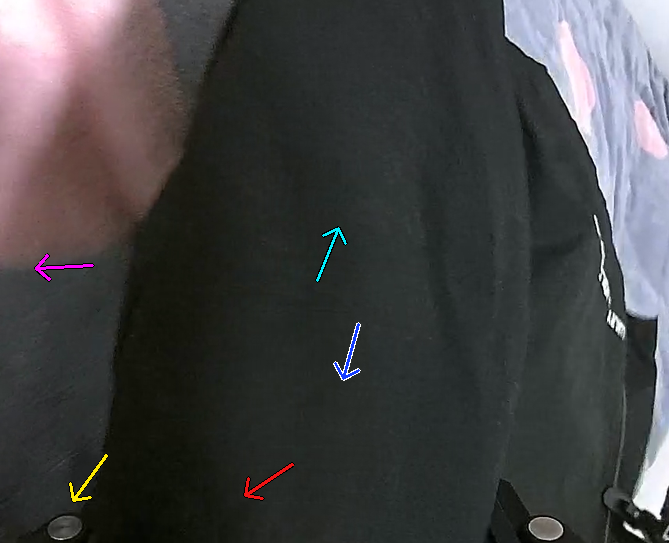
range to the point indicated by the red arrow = 0.06 metres
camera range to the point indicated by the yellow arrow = 0.09 metres
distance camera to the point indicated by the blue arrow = 0.07 metres
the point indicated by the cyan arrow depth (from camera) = 0.07 metres
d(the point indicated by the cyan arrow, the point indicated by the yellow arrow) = 0.08 metres
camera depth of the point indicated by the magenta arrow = 0.09 metres
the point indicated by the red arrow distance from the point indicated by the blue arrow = 0.02 metres
